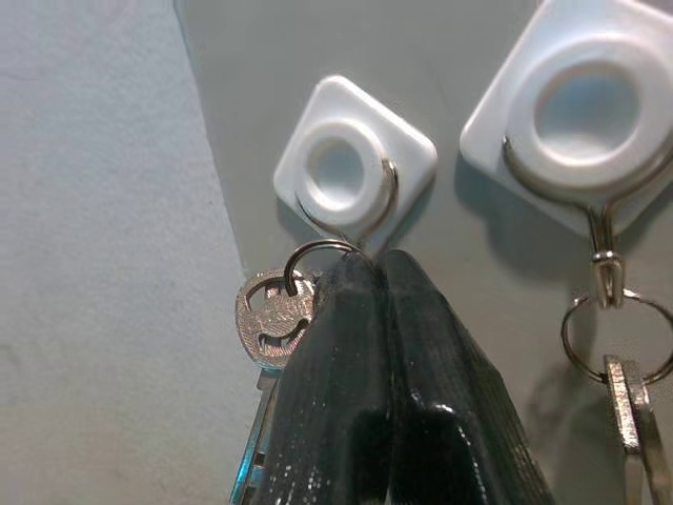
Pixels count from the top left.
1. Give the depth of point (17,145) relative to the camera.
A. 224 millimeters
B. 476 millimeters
A. 224 millimeters
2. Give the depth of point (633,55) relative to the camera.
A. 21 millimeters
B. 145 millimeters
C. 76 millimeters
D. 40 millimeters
C. 76 millimeters
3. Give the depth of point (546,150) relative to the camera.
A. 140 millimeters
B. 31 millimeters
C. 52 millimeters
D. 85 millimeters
D. 85 millimeters
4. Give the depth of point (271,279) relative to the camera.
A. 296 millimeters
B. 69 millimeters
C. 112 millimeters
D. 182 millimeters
C. 112 millimeters
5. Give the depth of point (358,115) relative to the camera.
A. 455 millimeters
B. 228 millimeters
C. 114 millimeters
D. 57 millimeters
C. 114 millimeters
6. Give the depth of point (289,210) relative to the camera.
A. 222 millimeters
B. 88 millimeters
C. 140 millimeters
C. 140 millimeters
